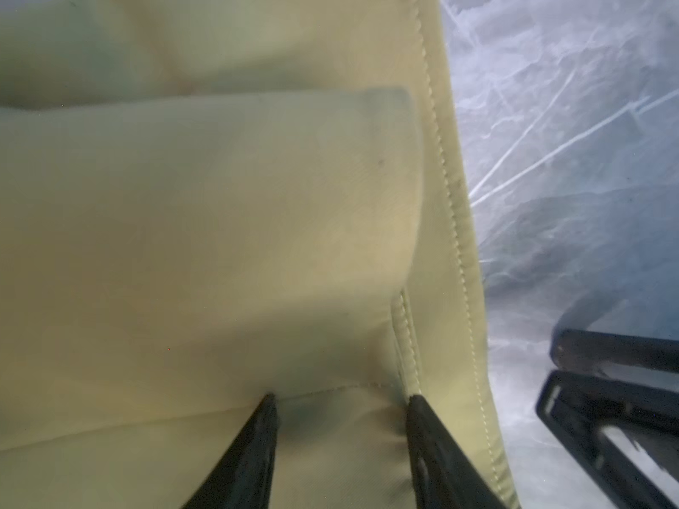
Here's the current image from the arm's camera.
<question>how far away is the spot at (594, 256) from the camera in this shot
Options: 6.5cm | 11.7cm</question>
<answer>11.7cm</answer>
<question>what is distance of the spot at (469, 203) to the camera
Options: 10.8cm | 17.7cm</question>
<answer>10.8cm</answer>
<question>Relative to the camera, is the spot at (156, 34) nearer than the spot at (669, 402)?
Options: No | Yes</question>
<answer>No</answer>
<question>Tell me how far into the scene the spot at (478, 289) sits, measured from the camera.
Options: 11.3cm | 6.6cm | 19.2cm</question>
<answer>11.3cm</answer>
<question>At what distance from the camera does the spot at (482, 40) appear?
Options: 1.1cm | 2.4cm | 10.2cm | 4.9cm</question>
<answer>10.2cm</answer>
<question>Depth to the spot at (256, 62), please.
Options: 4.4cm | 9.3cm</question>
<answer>9.3cm</answer>
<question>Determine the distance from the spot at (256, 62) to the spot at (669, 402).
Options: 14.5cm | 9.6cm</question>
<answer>14.5cm</answer>
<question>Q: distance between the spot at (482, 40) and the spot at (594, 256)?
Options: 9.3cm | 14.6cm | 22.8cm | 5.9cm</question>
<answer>9.3cm</answer>
